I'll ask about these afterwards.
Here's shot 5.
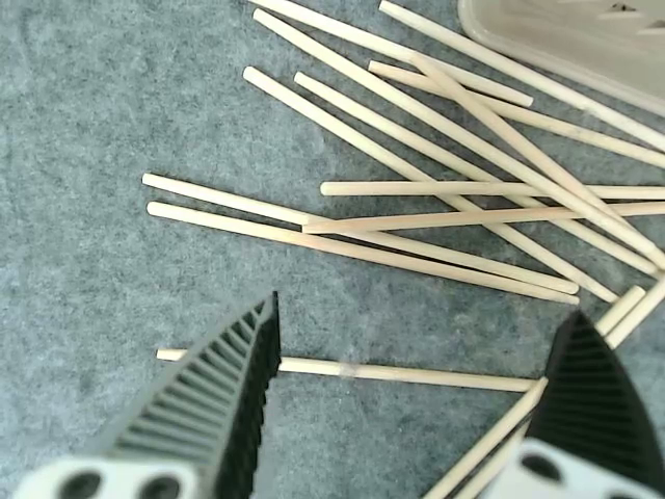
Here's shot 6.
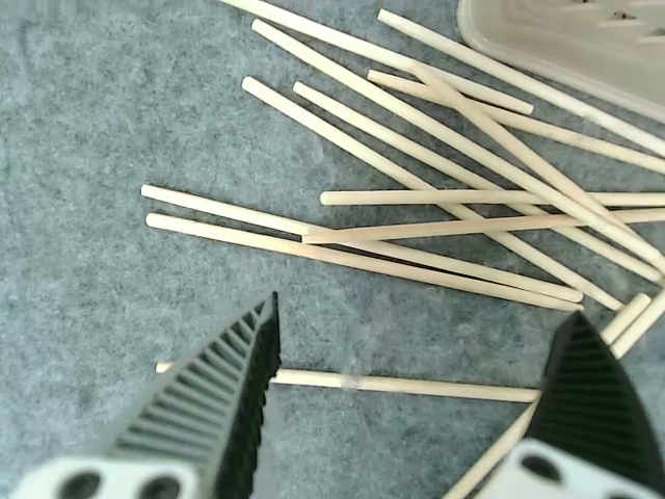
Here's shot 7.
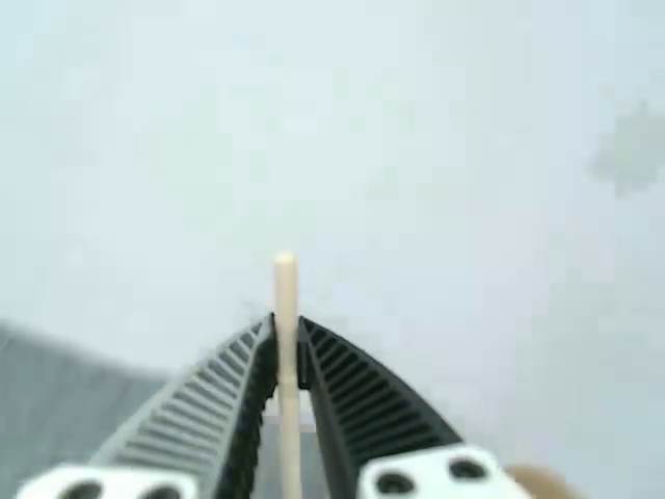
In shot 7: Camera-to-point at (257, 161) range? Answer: 373 mm
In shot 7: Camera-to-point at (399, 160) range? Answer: 364 mm
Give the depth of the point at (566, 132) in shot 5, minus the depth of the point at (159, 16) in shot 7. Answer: -137 mm
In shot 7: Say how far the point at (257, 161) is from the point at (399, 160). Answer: 111 mm
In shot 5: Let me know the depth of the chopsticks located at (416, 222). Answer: 184 mm
